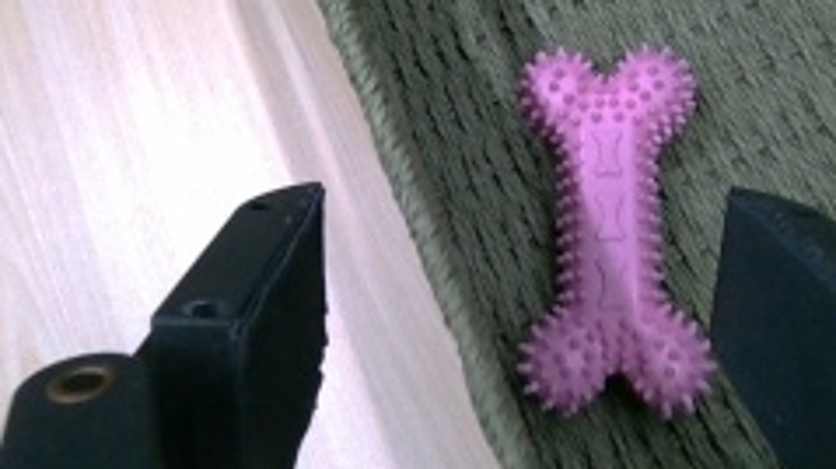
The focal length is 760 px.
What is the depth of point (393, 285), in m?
0.271
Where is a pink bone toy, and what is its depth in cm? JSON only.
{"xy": [613, 236], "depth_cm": 23.1}
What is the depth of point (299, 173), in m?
0.287
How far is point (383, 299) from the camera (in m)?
0.271
